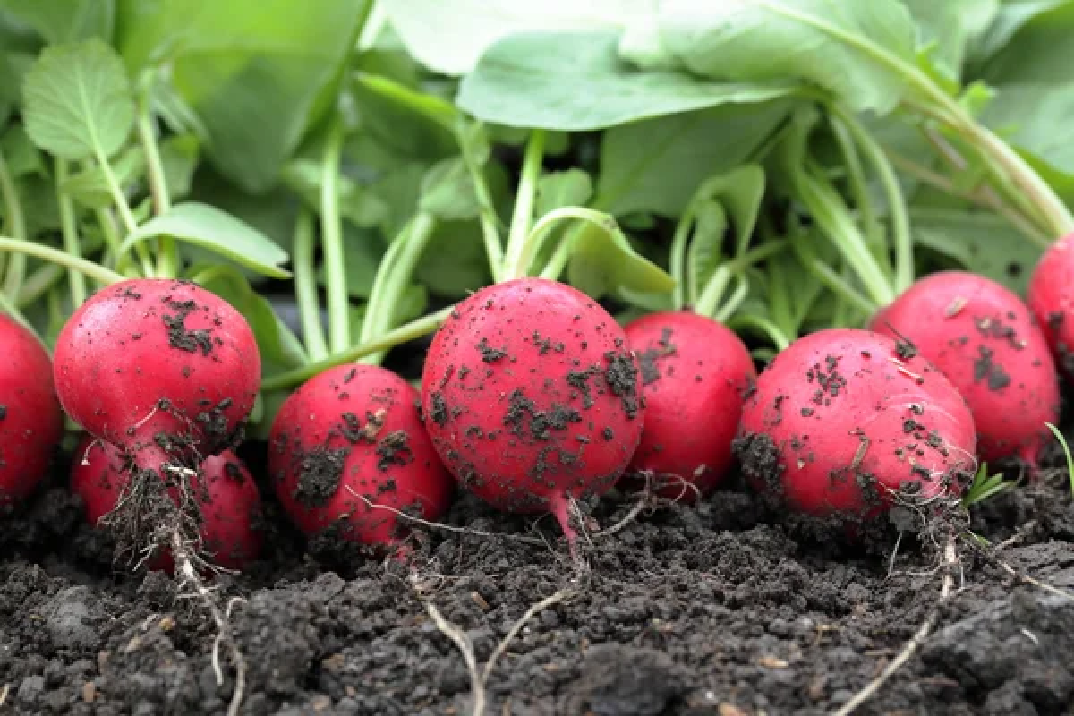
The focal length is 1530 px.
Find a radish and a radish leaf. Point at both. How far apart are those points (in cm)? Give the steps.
Radish: pixel (534, 396), depth: about 20.7 cm
Radish leaf: pixel (77, 101), depth: about 24.0 cm
Difference in the image plane: about 8.5 cm
Depth difference = 24.0 - 20.7 = 3.3 cm
Total distance = sqrt(difference in the image plane^2 + depth difference^2) = sqrt(8.5^2 + 3.3^2) = 9.1 cm
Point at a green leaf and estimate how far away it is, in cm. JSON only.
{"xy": [584, 86], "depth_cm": 24.6}
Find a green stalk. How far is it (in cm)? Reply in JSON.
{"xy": [333, 242], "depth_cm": 25.5}
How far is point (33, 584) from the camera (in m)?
0.206
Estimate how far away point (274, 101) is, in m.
0.271
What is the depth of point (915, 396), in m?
0.214
